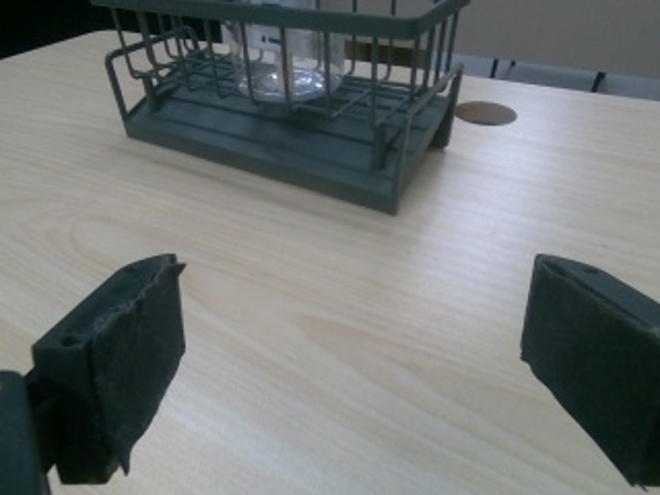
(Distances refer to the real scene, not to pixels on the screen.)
**Question:** Based on this photo, what's the distance between the point at x=564, y=56 and the point at x=473, y=186?
**Answer:** 1425 mm

**Question:** What's the distance from my viewpoint to the point at x=617, y=54?
**Answer:** 1359 mm

**Question:** Of the point at x=506, y=392 and the point at x=638, y=384, which one is farther from the camera?
**Answer:** the point at x=506, y=392

**Question:** Along the viewing direction, how far away is the point at x=473, y=186?
**Answer:** 286 mm

**Question:** Depth order question: does the point at x=89, y=304 come after the point at x=498, y=467 going away from the camera?
**Answer:** no

